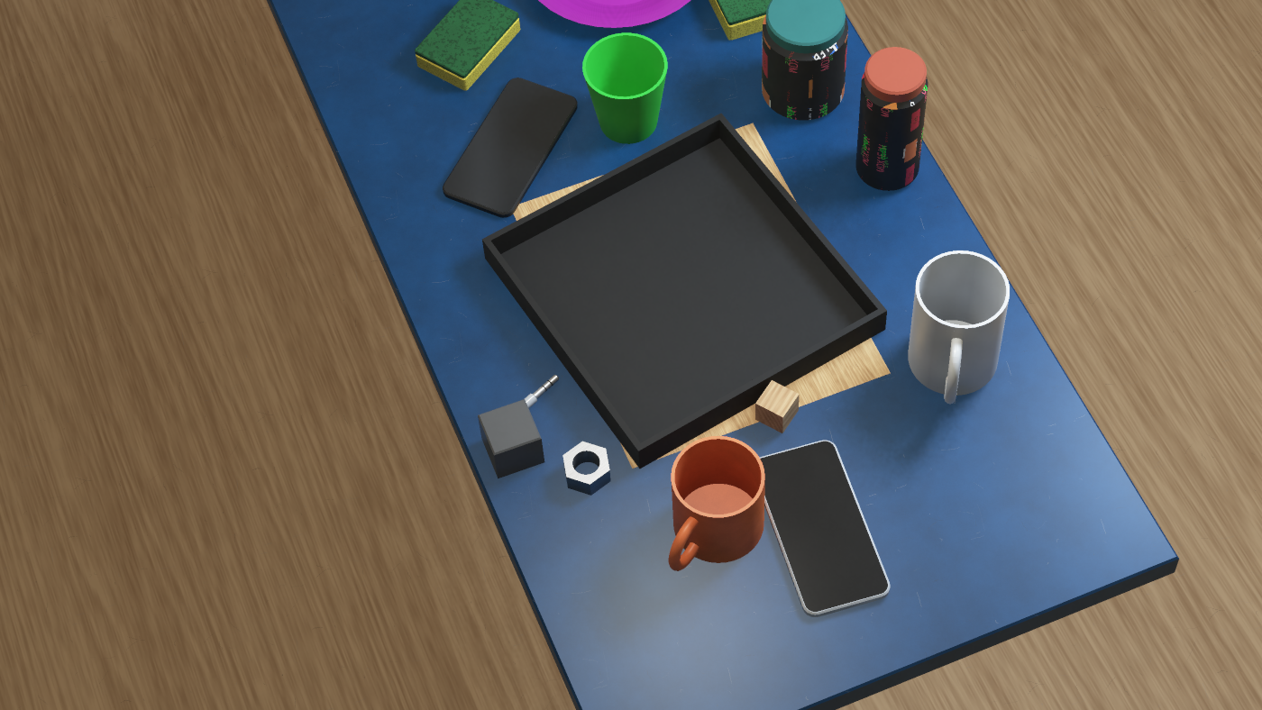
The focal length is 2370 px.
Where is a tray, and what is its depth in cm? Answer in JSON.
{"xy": [682, 287], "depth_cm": 219.7}
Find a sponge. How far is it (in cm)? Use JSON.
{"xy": [467, 40], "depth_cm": 233.6}
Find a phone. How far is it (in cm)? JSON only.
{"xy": [510, 147], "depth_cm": 228.6}
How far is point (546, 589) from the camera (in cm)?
203.8
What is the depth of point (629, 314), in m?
2.18
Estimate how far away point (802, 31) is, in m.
2.21
